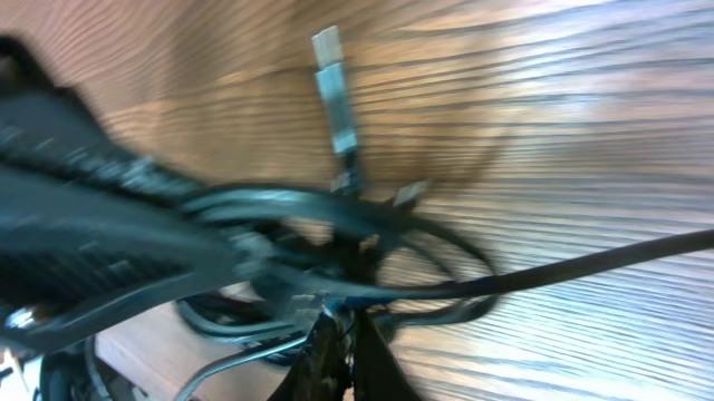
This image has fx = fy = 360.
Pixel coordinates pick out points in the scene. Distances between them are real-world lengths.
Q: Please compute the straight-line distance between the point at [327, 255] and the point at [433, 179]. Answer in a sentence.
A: Measured point to point, the point at [327, 255] and the point at [433, 179] are 10.3 cm apart.
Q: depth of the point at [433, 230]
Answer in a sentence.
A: The range from the camera to the point at [433, 230] is 19.2 cm.
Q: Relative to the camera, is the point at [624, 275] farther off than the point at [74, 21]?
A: No.
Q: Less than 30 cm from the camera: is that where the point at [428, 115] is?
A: Yes.
